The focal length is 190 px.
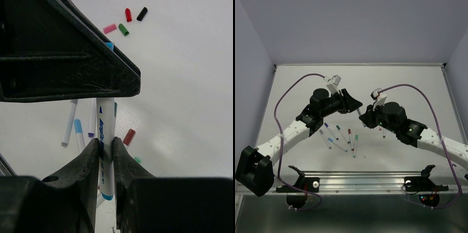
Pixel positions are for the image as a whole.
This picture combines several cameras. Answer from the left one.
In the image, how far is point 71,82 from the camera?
0.379ft

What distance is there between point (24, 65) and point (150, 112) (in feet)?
0.914

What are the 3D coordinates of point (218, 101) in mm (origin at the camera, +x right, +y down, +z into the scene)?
(178, -26, 334)

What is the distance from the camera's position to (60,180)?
0.231ft

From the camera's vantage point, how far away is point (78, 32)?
0.106m

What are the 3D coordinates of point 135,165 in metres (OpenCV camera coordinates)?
(0.009, 0.023, 0.090)

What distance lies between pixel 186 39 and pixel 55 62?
352mm

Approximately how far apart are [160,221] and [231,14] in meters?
0.467

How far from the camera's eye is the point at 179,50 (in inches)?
15.13

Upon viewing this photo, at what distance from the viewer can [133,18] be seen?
442mm

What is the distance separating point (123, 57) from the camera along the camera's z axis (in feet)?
0.381

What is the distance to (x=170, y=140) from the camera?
33.5 cm

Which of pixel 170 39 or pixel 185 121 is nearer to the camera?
pixel 185 121

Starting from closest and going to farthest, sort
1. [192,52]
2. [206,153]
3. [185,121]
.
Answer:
[206,153] < [185,121] < [192,52]

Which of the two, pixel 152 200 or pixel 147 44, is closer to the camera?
pixel 152 200

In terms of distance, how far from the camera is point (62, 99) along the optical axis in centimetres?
11.6

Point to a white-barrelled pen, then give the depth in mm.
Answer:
(105, 119), 134 mm

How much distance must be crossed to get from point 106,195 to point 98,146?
5.5 cm
